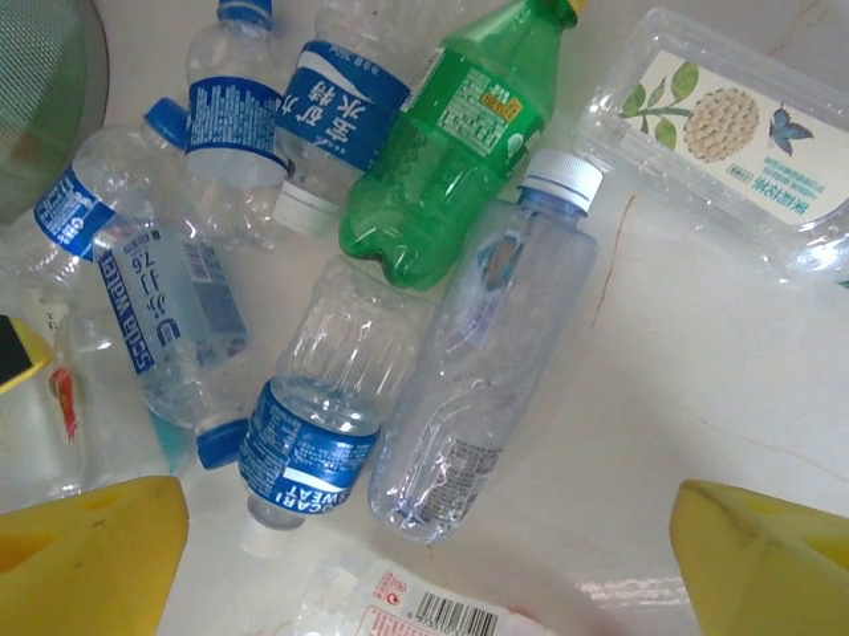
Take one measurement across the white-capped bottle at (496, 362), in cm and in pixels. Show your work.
Actual span: about 5.3 cm
Endpoints: (428, 331), (538, 381)
Span in the image = sqrt((538 - 428)^2 + (381 - 331)^2) = 121 px
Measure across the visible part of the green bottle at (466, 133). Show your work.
Actual span: about 5.5 cm
Endpoints: (410, 98), (516, 165)
Span in the image = sqrt((516 - 410)^2 + (165 - 98)^2) = 125 px
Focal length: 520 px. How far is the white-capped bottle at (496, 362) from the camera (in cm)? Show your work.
Depth = focal length * actual span / span in the image = 520 * 5.3 / 121 = 22.8 cm
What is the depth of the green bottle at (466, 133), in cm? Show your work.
Depth = focal length * actual span / span in the image = 520 * 5.5 / 125 = 22.9 cm
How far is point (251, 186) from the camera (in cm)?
28.1
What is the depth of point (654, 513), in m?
0.234
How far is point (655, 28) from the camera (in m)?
0.185
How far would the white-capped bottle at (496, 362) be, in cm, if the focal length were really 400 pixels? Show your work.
Depth = focal length * actual span / span in the image = 400 * 5.3 / 121 = 17.5 cm
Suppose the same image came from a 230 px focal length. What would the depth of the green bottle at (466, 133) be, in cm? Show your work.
Depth = focal length * actual span / span in the image = 230 * 5.5 / 125 = 10.1 cm
